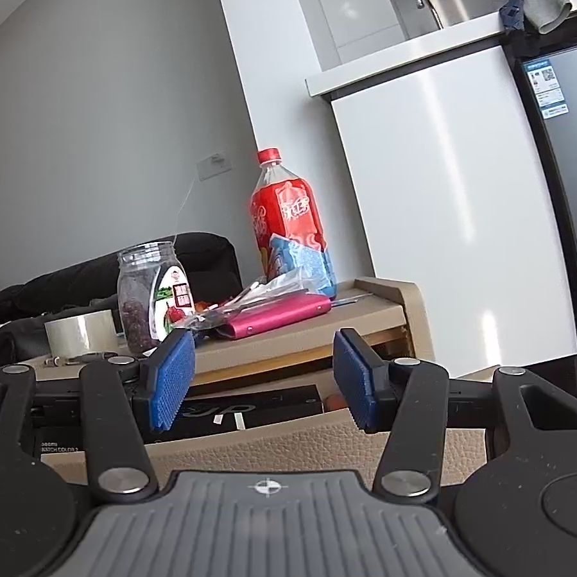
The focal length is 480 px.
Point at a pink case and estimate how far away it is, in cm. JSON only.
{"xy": [302, 305], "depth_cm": 45.7}
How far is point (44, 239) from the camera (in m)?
2.608
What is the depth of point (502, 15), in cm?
95.3
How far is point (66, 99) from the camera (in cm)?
247.8
